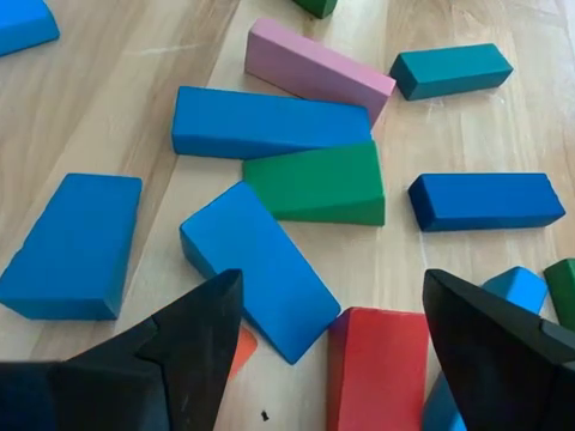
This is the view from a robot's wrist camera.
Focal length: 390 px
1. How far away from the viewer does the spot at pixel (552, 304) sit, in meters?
0.172 meters
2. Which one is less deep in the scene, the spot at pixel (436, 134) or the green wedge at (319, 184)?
The green wedge at (319, 184)
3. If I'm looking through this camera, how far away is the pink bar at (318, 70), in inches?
7.3 inches
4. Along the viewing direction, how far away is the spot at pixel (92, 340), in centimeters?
13.3 centimeters
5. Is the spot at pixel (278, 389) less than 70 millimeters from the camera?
Nope
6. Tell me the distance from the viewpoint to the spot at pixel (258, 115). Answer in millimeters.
174 millimeters
